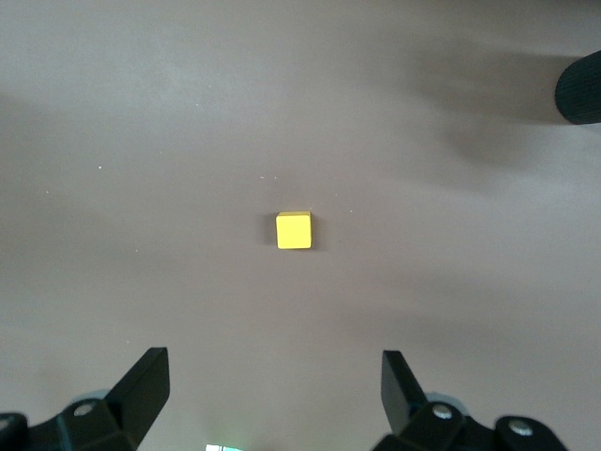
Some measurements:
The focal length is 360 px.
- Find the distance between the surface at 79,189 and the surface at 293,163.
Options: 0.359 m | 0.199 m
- 0.359 m
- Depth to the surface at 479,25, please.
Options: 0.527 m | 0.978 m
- 0.527 m
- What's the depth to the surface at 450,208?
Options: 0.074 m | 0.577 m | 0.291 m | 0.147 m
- 0.577 m
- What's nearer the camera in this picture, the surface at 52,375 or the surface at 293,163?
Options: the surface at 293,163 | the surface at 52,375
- the surface at 293,163
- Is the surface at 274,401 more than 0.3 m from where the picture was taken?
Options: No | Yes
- Yes
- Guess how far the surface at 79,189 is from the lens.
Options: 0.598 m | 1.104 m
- 0.598 m
